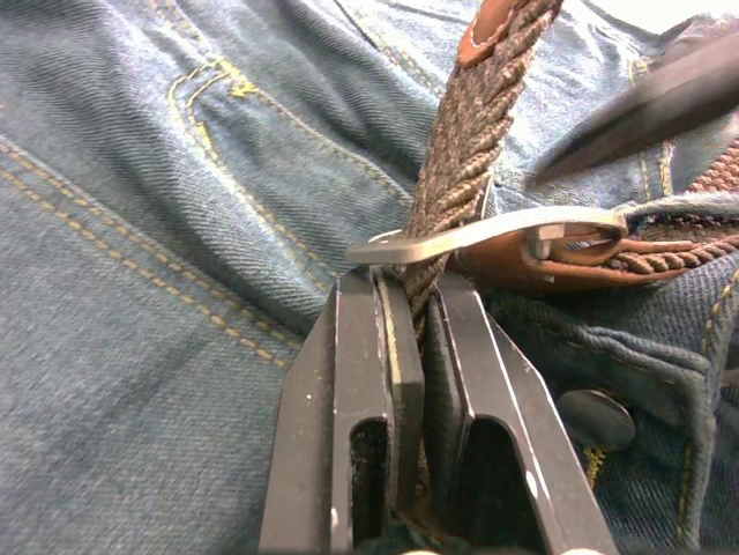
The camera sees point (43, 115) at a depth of 123 millimeters.
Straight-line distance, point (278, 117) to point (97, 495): 109 millimeters.
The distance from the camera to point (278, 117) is 140 millimeters.
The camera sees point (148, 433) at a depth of 88 millimeters.
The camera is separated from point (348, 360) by 62 millimeters.
